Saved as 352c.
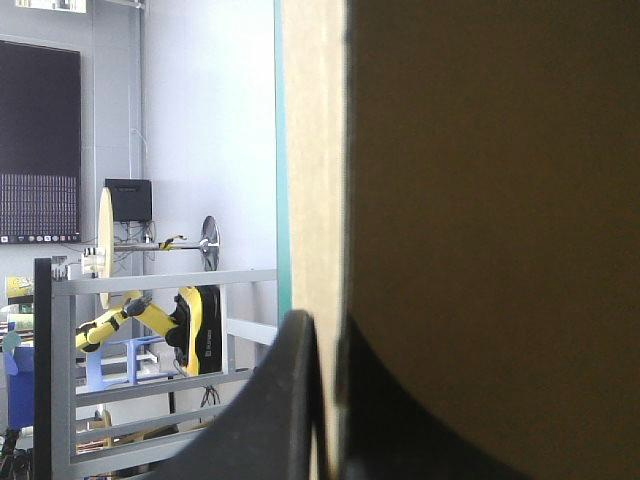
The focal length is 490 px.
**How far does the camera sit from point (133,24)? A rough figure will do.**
4.5 metres.

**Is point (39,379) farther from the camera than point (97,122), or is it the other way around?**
Point (97,122).

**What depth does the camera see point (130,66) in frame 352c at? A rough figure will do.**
4.5 metres.

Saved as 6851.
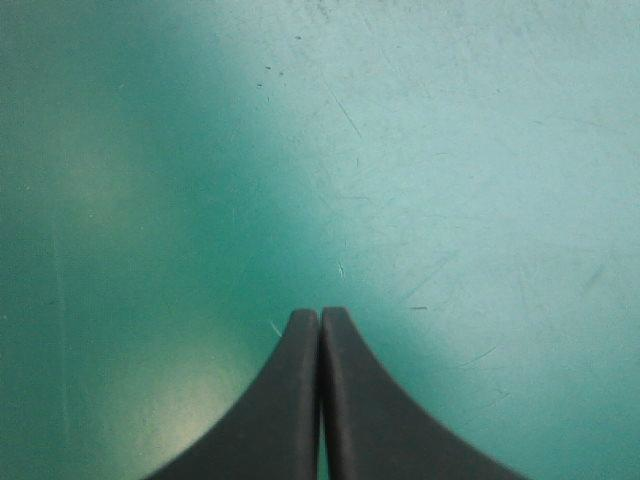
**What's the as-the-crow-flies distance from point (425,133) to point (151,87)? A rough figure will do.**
0.2 metres.

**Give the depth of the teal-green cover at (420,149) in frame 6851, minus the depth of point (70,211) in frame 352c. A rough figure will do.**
-4.0 metres.

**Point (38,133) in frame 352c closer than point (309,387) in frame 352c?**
Nope.

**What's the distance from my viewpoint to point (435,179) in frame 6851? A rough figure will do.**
0.3 metres.

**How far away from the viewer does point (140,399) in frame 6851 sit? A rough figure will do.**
0.3 metres.

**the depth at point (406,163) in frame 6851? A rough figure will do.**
0.3 metres.

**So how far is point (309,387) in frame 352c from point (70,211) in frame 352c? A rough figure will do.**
4.7 metres.

